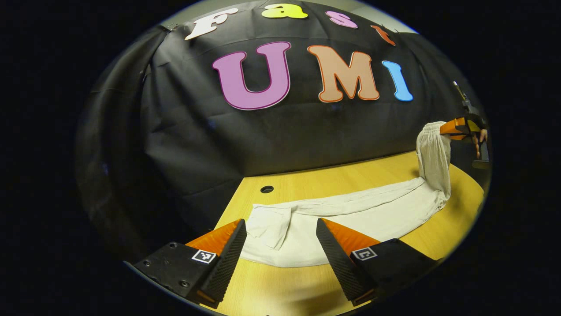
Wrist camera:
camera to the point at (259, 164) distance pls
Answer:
Close to 59.7 cm.
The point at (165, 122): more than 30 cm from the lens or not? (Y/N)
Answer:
Y
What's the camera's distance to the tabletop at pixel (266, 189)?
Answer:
Its depth is about 51.9 cm.
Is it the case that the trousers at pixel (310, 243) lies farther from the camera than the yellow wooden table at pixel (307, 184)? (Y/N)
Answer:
N
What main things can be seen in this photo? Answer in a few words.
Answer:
Pale garment, wooden table, grippers, dark backdrop, colorful letters
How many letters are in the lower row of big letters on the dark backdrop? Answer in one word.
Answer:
Three
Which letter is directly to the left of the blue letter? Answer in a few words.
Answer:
The orange-brown M
